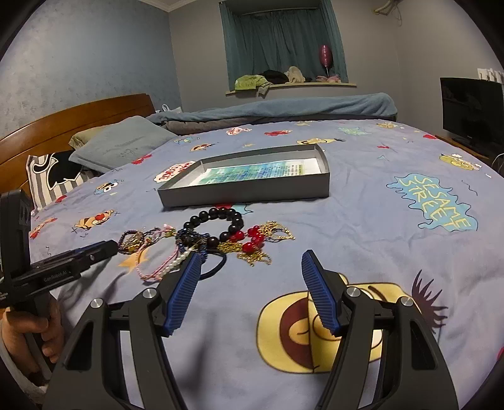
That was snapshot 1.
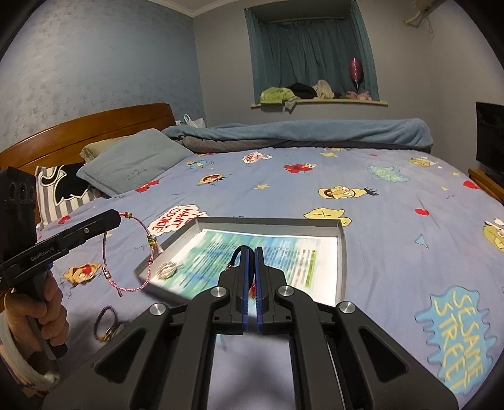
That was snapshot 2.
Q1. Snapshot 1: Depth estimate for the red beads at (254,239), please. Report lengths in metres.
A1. 0.193 m.

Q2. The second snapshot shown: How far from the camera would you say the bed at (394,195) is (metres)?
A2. 0.392 m.

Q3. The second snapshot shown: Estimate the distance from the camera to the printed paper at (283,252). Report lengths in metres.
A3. 0.301 m.

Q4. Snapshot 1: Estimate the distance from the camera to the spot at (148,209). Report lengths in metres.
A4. 0.352 m.

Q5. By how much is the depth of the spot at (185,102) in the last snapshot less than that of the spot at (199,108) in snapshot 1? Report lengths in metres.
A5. 0.371 m.

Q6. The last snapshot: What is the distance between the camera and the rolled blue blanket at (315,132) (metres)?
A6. 1.008 m.

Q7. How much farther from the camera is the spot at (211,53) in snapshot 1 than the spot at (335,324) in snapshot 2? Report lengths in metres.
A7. 1.812 m.

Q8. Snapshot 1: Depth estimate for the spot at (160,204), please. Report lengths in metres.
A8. 0.364 m.

